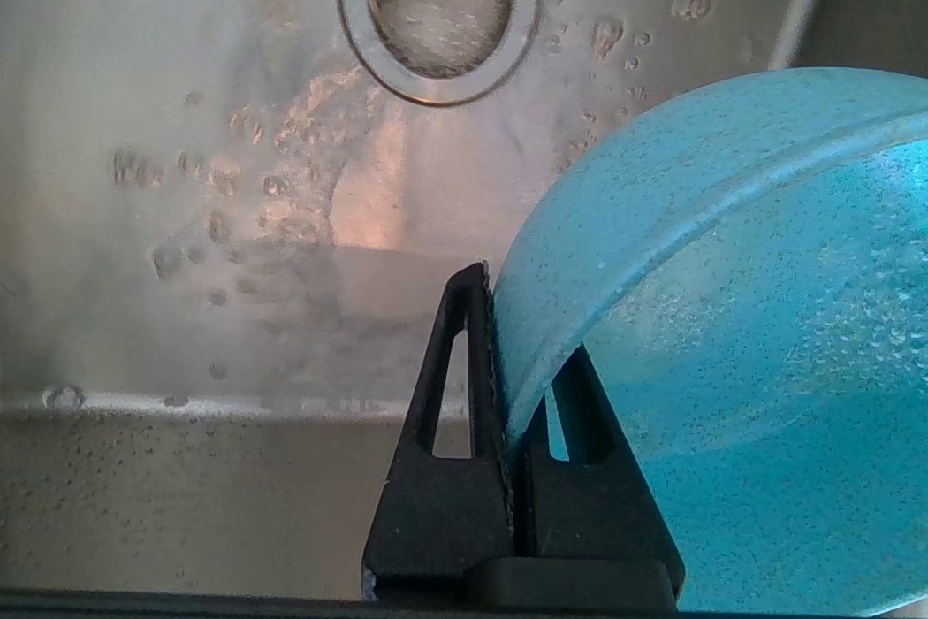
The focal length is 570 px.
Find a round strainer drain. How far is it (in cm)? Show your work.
Pixel: (437, 36)
Endpoints: (352, 45), (528, 45)
Size in the image = 528 - 352 = 176 px
Physical size ≈ 10.4 cm
Depth = focal length · physical size / size in the image = 570 · 10.4 / 176 = 33.7 cm
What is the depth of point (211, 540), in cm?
29.3
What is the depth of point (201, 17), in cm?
28.8
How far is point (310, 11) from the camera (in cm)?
30.2
